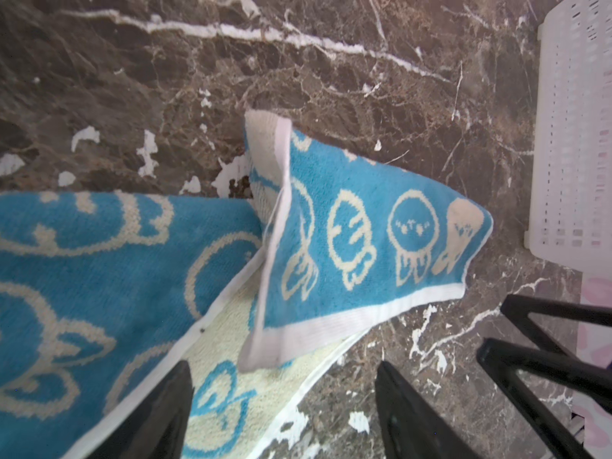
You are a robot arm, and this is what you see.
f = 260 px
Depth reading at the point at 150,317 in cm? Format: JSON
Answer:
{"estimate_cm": 11}
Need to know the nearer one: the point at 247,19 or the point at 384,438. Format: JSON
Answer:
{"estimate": "point at 384,438"}
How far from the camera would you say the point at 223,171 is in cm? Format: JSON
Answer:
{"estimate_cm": 14}
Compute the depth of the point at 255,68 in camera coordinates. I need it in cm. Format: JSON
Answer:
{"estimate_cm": 14}
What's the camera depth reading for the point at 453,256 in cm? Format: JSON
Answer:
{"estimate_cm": 23}
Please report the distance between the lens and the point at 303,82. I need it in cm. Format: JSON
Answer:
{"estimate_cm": 16}
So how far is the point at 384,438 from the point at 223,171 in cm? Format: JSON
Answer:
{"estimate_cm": 13}
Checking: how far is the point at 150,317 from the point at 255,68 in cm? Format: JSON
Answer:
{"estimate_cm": 13}
